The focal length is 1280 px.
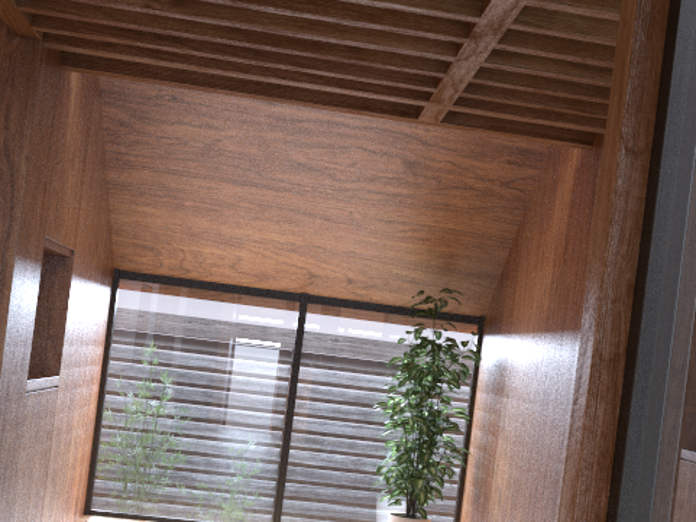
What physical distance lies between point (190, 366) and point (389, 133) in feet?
7.36

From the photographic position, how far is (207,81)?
5814 millimetres

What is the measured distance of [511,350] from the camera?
7247mm

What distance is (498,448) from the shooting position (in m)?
7.23

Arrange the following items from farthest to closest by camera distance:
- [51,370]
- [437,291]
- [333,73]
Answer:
[437,291] > [51,370] > [333,73]

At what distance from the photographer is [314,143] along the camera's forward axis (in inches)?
280

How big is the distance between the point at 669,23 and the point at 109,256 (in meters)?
6.25

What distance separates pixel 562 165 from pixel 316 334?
7.95 feet

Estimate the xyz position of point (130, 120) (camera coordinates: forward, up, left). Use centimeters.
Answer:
(710, 74, 115)

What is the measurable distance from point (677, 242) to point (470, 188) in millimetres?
5408

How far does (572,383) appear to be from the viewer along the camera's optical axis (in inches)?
222

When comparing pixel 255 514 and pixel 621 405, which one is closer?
pixel 621 405

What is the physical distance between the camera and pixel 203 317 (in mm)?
8309

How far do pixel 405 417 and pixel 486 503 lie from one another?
83 centimetres

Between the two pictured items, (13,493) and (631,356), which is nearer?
(631,356)

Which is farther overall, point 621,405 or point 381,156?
point 381,156

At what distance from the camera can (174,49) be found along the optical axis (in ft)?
16.9

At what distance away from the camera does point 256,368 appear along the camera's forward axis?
327 inches

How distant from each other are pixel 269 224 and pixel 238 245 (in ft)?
1.02

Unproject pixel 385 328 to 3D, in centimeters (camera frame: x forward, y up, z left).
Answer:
(837, -44, -25)

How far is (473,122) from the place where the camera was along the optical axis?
587 cm

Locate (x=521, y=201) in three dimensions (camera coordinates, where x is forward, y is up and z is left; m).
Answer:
(7.37, 0.34, -1.00)

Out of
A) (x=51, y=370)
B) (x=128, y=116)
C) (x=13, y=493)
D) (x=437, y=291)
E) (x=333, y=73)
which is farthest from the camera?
(x=437, y=291)
